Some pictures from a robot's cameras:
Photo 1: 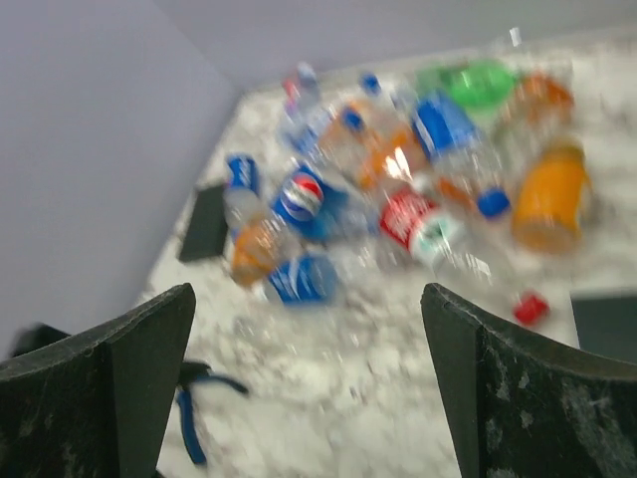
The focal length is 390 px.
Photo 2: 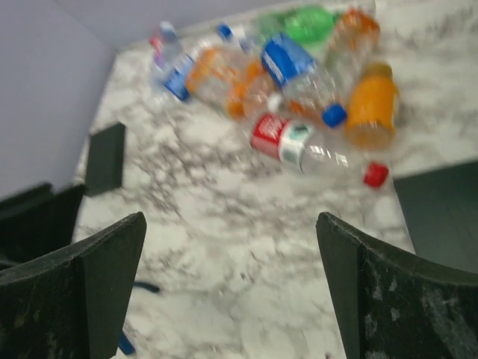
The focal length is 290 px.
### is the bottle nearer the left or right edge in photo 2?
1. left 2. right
2

